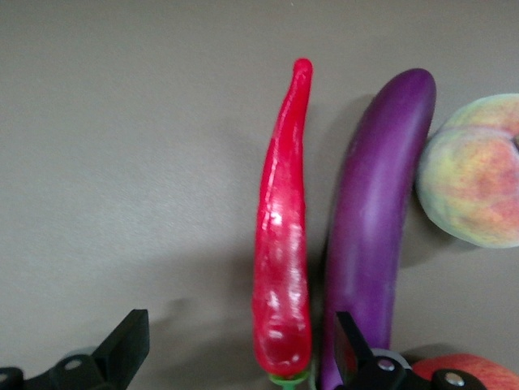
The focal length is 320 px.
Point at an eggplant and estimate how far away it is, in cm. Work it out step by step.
Position in the image: (388, 142)
Endpoints: (331, 221), (402, 235)
Apparent span = sqrt((402 - 331)^2 + (235 - 221)^2) = 72 px
True span ≈ 3.7 cm
Depth = focal length * true span / apparent span = 320 * 3.7 / 72 = 16.4 cm
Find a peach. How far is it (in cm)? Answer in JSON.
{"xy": [467, 178], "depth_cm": 13.8}
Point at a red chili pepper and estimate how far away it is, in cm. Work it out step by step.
Position in the image: (280, 296)
Endpoints: (257, 219), (304, 219)
Apparent span = 304 - 257 = 47 px
True span ≈ 2.5 cm
Depth = focal length * true span / apparent span = 320 * 2.5 / 47 = 17.0 cm
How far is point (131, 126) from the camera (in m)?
0.188
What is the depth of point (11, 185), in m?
0.176
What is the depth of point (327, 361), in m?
0.165
